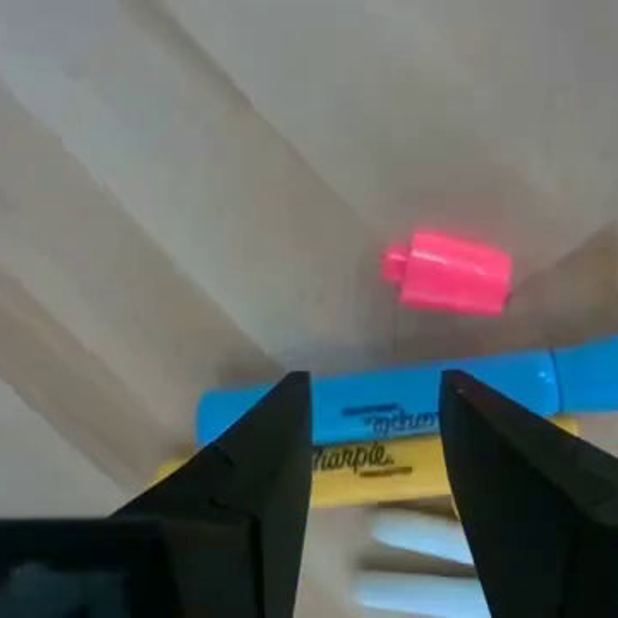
Question: Going by the picture, should the small pink cap at pixel (x=448, y=272) be shifted left or right to make it more off-centre?
Answer: right

Question: If air were blown at the small pink cap at pixel (x=448, y=272) from the photo's middle outward, which way would the small pink cap at pixel (x=448, y=272) be pushed, right or left?
Answer: right

